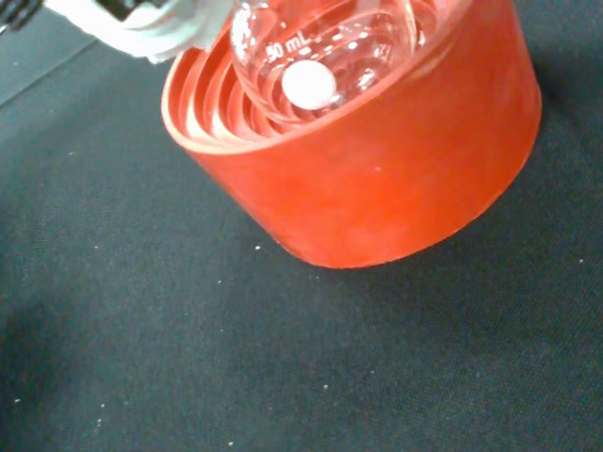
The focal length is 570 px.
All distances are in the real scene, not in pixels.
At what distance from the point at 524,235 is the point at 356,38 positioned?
6.4cm

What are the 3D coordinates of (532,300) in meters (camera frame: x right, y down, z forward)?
(0.051, 0.016, 0.128)

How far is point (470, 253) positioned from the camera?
14.3 cm

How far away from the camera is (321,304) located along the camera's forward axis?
0.514ft

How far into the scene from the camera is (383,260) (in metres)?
0.15

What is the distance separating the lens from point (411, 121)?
0.12 m

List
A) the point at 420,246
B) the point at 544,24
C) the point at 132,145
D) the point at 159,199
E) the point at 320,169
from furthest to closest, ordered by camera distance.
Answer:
the point at 132,145 > the point at 159,199 > the point at 544,24 > the point at 420,246 > the point at 320,169

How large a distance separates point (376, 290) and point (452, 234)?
2.4cm

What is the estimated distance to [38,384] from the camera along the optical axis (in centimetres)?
19.6

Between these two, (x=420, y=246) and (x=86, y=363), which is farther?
(x=86, y=363)

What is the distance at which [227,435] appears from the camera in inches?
5.78

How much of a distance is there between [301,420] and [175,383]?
0.04 m

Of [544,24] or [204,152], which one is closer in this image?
[204,152]

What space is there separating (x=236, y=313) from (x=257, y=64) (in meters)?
0.07

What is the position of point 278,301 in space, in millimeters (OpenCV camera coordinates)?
(-7, 22, 165)

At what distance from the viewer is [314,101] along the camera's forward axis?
0.14 metres

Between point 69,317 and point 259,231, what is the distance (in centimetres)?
8.0

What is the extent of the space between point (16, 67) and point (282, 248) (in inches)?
13.58

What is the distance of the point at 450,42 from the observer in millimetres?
118

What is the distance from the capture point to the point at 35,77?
0.39 meters

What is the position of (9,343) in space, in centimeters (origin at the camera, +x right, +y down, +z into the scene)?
(-11.1, 4.4, 21.9)

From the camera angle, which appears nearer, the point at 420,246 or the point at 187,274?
the point at 420,246

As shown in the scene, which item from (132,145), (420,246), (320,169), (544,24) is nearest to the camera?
(320,169)
